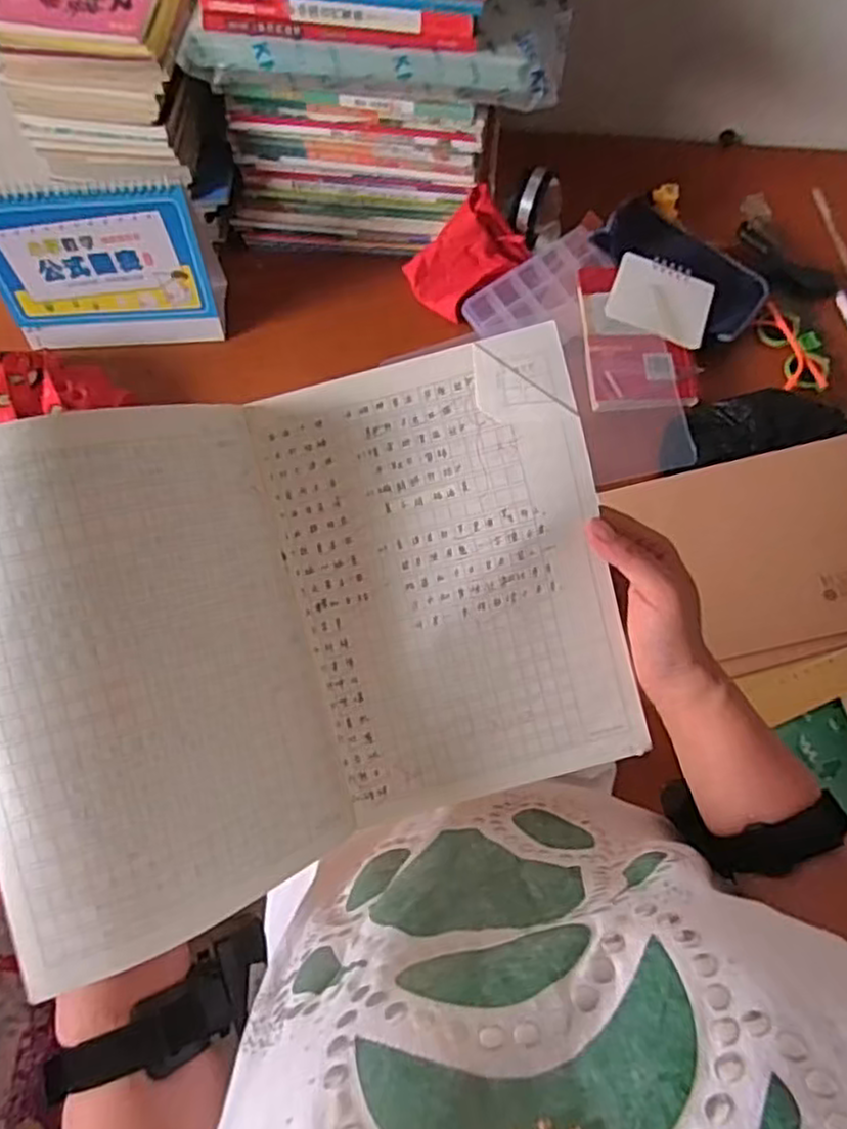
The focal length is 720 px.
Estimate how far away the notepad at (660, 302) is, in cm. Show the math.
Opposite edges: (613, 283), (708, 317)
Actual size ≈ 10.4 cm
Apparent size = √((708 − 613)² + (317 − 283)²) = 101 px
Depth = focal length × actual size ÷ apparent size = 720 × 10.4 ÷ 101 = 74.1 cm
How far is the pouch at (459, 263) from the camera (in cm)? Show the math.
Opposite edges: (418, 301), (505, 219)
Actual size ≈ 12.6 cm
Apparent size = √((505 − 418)² + (301 − 219)²) = 120 px
Depth = focal length × actual size ÷ apparent size = 720 × 12.6 ÷ 120 = 75.6 cm
